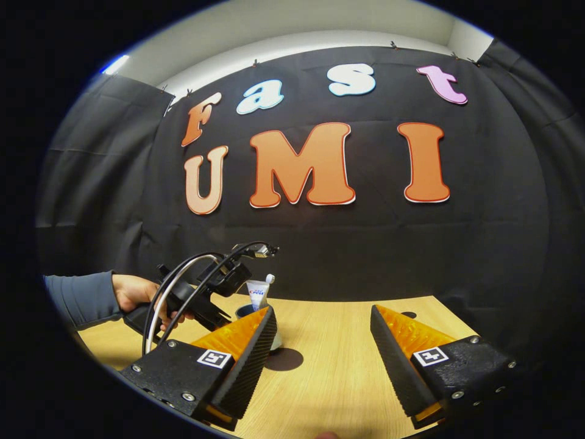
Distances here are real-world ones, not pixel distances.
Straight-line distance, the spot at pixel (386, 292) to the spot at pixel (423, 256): 173 mm.
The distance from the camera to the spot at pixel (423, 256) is 470 mm.
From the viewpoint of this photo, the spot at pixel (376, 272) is 527 mm away.
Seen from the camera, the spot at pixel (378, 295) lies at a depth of 525 mm.
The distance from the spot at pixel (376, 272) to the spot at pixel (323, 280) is 168 mm.
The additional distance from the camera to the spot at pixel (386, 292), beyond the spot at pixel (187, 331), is 135 mm.
